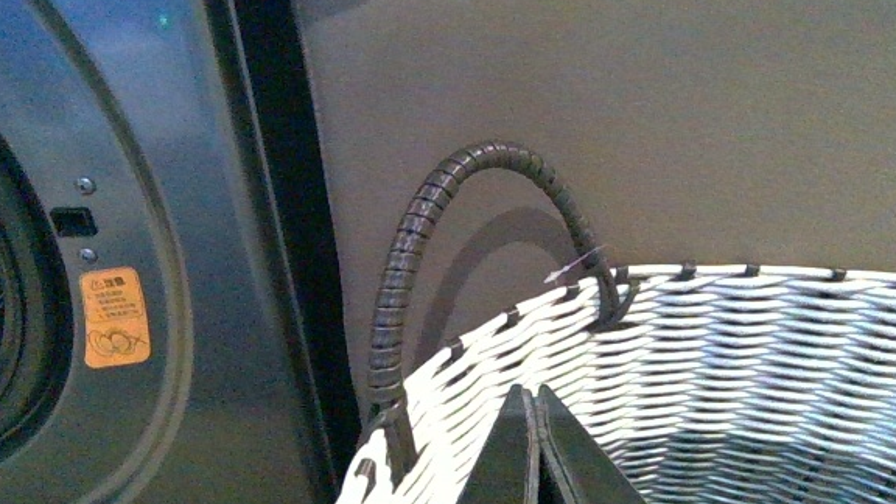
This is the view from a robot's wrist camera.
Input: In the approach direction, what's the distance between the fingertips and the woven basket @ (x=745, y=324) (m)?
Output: ~0.19 meters
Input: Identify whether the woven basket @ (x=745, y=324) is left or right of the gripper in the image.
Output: right
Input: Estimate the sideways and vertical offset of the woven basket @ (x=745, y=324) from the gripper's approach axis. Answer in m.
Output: right: 0.14 meters, then down: 0.12 meters
